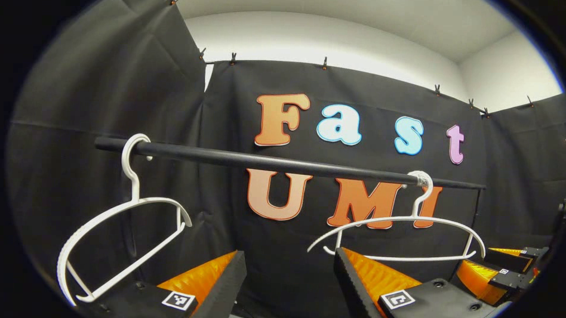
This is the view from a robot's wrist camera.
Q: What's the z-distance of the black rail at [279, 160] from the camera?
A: Looks like 9.1 in.
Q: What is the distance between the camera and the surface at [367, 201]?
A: The depth is 34.4 in.
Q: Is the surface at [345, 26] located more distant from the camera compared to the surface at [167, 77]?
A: Yes
